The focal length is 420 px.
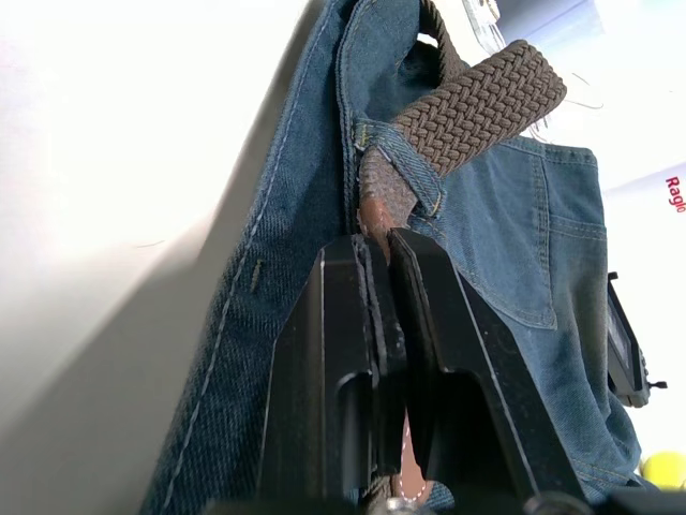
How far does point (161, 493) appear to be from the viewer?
6.6 cm

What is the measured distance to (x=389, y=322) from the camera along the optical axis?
2.52 inches

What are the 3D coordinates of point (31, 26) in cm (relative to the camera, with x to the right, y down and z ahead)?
(-6.0, -4.4, 8.1)

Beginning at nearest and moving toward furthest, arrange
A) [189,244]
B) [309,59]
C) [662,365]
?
[189,244]
[309,59]
[662,365]

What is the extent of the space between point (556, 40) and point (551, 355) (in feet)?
1.451

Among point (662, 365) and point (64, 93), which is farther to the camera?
point (662, 365)

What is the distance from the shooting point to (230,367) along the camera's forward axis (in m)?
0.081

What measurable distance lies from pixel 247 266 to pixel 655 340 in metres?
0.642

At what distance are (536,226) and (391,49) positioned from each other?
8.38 inches

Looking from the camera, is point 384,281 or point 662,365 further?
point 662,365

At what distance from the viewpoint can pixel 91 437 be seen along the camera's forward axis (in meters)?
0.068

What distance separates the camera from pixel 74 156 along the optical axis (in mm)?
79

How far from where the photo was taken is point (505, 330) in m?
0.064

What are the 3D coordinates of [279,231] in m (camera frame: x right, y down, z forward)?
(-0.016, -0.006, 0.104)

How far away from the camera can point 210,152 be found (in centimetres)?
10.5

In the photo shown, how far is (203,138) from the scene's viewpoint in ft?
0.343

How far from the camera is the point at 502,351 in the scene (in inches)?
2.39

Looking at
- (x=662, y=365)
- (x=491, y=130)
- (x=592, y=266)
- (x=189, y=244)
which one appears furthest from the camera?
(x=662, y=365)

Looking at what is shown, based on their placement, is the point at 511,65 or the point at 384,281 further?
the point at 511,65

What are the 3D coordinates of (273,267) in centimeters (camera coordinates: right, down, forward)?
(-1.6, 0.3, 9.9)

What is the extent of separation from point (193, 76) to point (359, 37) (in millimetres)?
81

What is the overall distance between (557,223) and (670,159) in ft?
1.334

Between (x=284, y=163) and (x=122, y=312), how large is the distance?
2.22 inches
